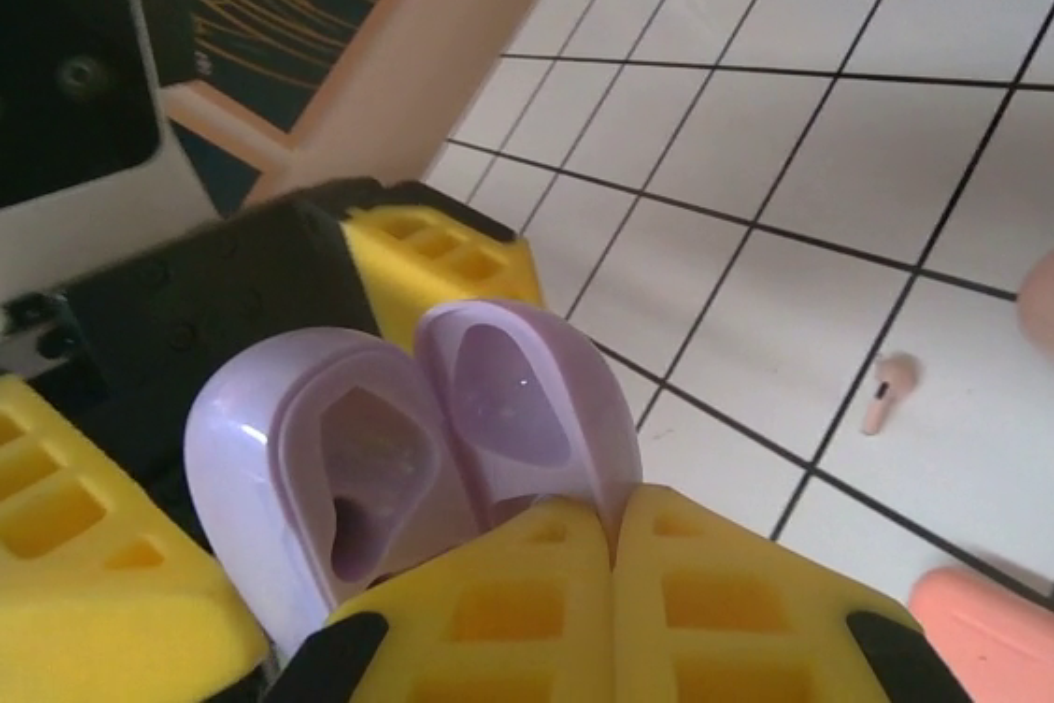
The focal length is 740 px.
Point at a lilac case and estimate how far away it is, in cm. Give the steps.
Position in the image: (342, 468)
Opposite edges: (204, 525), (610, 372)
Apparent span = sqrt((610 - 204)**2 + (525 - 372)**2) = 434 px
True span ~ 4.7 cm
Depth = focal length * true span / apparent span = 740 * 4.7 / 434 = 8.0 cm
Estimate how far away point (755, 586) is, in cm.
6.9
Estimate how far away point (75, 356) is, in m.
0.140
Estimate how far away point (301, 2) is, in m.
0.683
